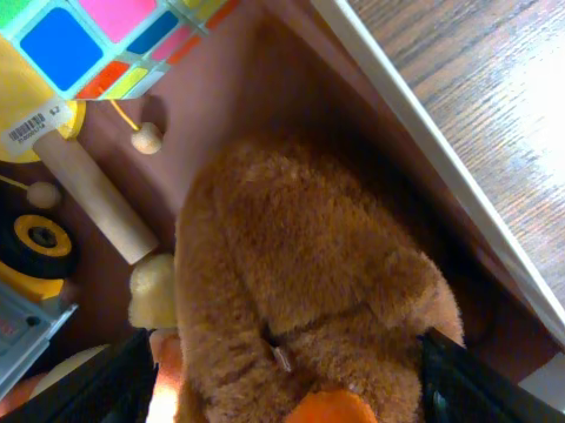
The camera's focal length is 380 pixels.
Prompt: Which one's closer to my fingers, the multicoloured cube or the brown plush at 308,276?
Response: the brown plush

